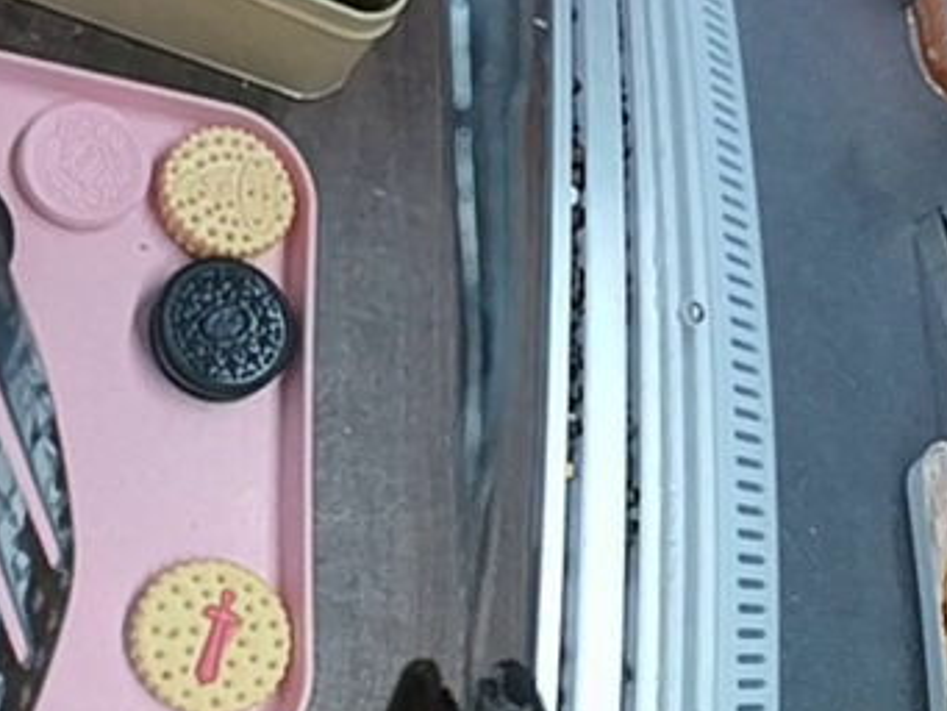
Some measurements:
From the camera's own point of view, is the black disc near (223,323) toward its left or right?
left
In a list sorted by decreasing x-coordinate, would an object exactly at the image centre come before or after the black disc near (223,323)?
before
If a hook dragged the pink disc near (81,170) horizontally until it lined up with the picture's centre, would it move left or right?
right
After mirroring the image top-to-bottom, which would appear higher, the black disc near (223,323) or the pink disc near (81,170)?
the black disc
